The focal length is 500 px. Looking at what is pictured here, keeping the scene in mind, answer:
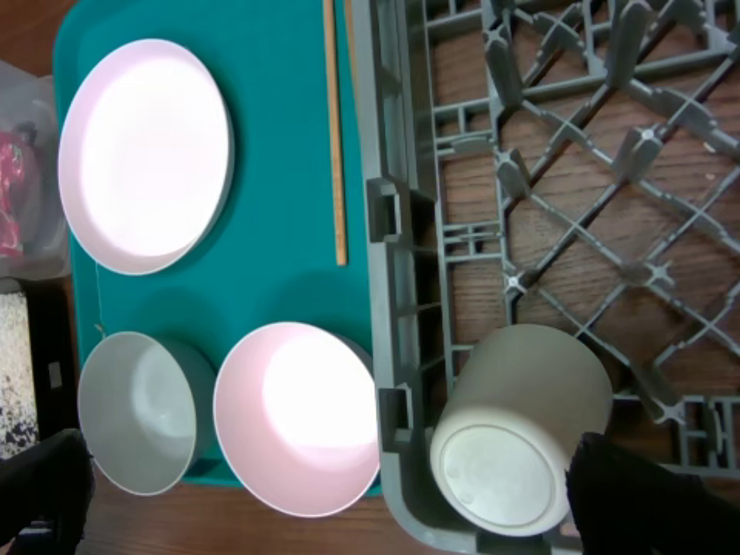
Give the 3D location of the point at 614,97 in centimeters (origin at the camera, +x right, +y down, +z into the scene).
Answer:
(13.1, -9.7, 27.9)

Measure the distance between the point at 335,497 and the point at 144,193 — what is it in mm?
281

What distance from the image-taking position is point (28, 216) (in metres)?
0.409

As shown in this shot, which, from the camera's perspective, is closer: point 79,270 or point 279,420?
point 279,420

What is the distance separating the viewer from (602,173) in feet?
0.925

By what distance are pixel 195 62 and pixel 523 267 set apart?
276 millimetres

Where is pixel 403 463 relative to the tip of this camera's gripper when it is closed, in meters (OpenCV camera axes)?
(0.023, 0.049, 0.132)

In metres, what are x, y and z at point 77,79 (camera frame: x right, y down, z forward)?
(-0.269, -0.182, 0.436)

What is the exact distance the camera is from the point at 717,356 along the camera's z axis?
0.857ft

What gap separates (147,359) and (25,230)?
0.158 metres

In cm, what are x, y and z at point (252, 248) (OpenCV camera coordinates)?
(-8.8, -2.1, 36.7)

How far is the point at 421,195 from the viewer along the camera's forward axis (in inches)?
10.97

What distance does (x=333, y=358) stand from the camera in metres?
0.326

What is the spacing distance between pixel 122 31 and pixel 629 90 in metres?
0.398

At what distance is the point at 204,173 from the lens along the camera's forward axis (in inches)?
14.82

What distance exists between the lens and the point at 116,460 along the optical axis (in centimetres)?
37.0

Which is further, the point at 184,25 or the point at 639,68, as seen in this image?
the point at 184,25

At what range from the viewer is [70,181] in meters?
0.413

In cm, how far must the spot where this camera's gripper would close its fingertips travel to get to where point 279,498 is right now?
24.3

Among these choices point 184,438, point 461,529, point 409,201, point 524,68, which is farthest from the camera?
point 184,438

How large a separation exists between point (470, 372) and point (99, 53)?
0.425m

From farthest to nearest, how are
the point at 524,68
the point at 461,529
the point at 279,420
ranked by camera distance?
1. the point at 279,420
2. the point at 524,68
3. the point at 461,529

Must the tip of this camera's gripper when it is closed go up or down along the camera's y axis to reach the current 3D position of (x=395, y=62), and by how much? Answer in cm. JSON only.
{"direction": "up", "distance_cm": 14.5}

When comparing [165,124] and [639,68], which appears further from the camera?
[165,124]

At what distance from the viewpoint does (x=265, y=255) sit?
14.28 inches

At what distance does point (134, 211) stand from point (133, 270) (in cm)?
5.3

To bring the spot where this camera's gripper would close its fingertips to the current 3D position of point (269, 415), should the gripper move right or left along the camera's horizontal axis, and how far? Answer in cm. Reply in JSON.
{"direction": "left", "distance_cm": 6.3}
